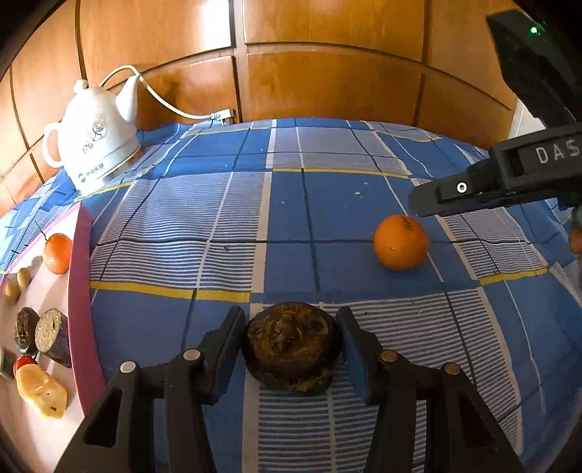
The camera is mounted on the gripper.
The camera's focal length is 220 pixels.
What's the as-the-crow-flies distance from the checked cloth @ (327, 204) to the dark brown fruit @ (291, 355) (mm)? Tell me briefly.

Looks like 144 millimetres.

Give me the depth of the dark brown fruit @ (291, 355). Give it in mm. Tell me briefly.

Maybe 86 millimetres.

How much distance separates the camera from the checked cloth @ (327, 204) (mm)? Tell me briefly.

196 millimetres from the camera.

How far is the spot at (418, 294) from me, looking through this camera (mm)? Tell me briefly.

132 millimetres from the camera.

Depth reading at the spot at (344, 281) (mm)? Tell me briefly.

141 millimetres, roughly.

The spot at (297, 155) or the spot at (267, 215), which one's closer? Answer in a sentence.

I'd say the spot at (267, 215).

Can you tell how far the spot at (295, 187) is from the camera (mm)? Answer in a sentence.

The spot at (295, 187) sits about 213 millimetres away.

